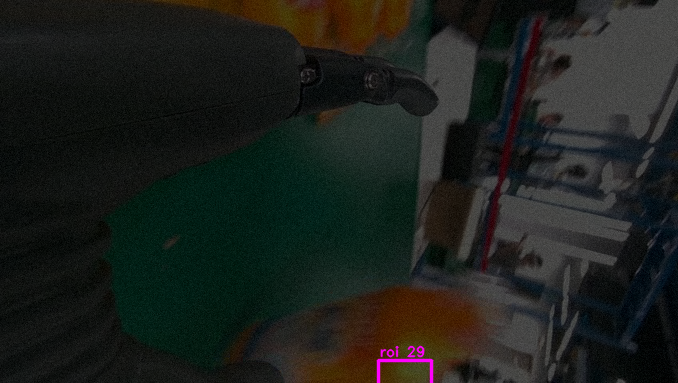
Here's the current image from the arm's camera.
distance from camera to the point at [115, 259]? The z-distance from the camera to the point at [115, 259] is 11.1 inches.
